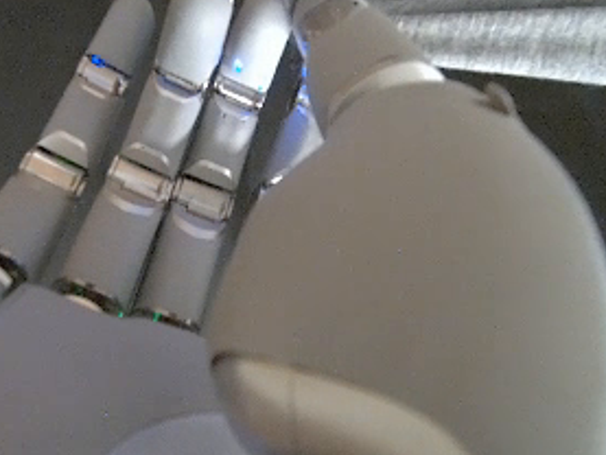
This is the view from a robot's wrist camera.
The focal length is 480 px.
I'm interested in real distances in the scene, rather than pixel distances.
A straight line from pixel <567, 132> to pixel <530, 97> would be 0.05 meters long.
distance from pixel <604, 110> to pixel <22, 40> is roughly 0.50 meters
Measured point to point, pixel <47, 106> and pixel <53, 9> are 0.05 meters apart.
The distance between the lens and pixel <47, 106> is 0.25 meters.
The camera sees pixel <604, 110> at a depth of 0.50 meters.
Pixel <53, 9> is at a depth of 0.26 meters.
